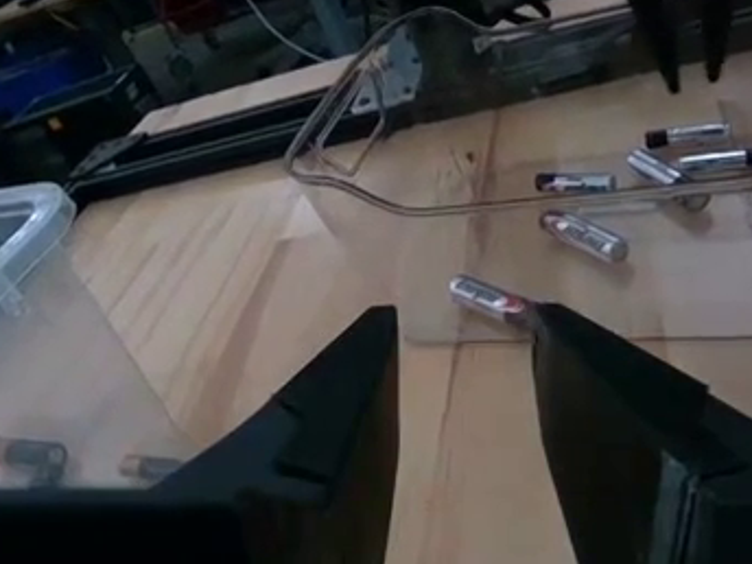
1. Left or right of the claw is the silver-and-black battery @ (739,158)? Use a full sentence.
Measured against the claw, the silver-and-black battery @ (739,158) lies right.
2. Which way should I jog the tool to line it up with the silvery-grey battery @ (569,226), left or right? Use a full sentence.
To center on the silvery-grey battery @ (569,226), the arm must translate right.
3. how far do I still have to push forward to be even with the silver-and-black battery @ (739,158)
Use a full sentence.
To be level with the silver-and-black battery @ (739,158), the gripper must still advance 25.5 cm.
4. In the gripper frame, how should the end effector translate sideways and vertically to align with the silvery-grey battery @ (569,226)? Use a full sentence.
To center the silvery-grey battery @ (569,226) on the tool axis, the gripper moves 7.9 cm right and 7.1 cm down.
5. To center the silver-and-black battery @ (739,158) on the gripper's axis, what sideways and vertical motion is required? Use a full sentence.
The sideways and vertical offset from the gripper's axis to the silver-and-black battery @ (739,158) is 16.8 cm right and 3.9 cm down.
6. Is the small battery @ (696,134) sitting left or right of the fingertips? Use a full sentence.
To grasp the small battery @ (696,134), the jaws have to slide right.
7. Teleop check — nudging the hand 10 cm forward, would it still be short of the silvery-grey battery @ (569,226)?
Yep.
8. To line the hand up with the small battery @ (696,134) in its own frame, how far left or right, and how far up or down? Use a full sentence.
To line the gripper up with the small battery @ (696,134) in its own frame, it should move 15.7 cm right and 3.4 cm down.
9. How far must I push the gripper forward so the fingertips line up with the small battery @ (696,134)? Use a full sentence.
For the fingertips to be even with the small battery @ (696,134), the arm must advance 28.6 cm.
